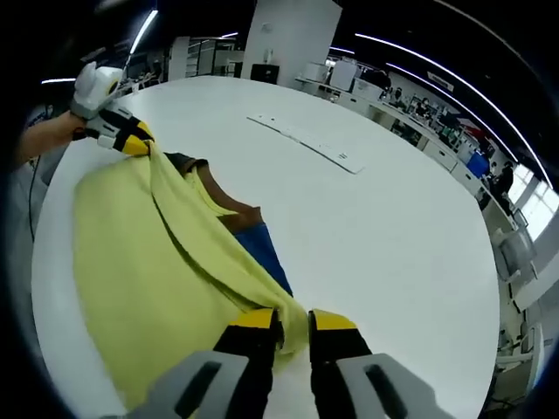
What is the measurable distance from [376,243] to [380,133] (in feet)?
1.77

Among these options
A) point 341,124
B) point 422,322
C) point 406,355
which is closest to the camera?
point 406,355

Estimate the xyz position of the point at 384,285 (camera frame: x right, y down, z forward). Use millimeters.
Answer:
(94, 61, 158)

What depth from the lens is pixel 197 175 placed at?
7.99 inches

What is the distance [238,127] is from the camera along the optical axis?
0.33 meters

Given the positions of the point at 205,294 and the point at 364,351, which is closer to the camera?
the point at 364,351

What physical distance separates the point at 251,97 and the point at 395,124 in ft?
14.40

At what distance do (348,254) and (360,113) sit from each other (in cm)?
213.4

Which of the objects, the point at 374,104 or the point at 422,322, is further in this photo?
the point at 374,104

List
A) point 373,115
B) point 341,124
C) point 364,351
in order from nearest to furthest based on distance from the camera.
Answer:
point 364,351, point 341,124, point 373,115

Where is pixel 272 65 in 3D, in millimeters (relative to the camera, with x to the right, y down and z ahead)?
(-230, -2122, 1796)

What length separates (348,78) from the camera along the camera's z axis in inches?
62.78

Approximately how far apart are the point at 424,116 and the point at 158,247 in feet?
19.87

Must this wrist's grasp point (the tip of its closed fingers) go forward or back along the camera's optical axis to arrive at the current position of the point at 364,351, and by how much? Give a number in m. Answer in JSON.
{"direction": "back", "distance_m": 0.066}

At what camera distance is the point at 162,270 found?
4.68 inches

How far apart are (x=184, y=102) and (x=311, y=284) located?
66.5 cm

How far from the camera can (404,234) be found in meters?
0.21

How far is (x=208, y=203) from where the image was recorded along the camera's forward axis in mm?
178

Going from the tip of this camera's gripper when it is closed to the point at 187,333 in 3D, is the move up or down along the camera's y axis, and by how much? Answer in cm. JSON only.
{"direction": "down", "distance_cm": 2.1}

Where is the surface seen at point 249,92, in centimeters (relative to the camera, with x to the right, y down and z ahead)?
(-16.5, -54.1, 61.1)

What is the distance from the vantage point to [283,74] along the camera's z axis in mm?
1971

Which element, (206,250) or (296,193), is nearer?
(206,250)

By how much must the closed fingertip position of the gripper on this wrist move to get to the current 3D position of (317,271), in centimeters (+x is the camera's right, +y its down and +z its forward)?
(1.3, -1.4, 2.9)

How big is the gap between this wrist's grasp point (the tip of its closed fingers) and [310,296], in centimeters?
1.4

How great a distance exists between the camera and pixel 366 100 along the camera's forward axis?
1.59 m

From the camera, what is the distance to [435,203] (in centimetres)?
30.0
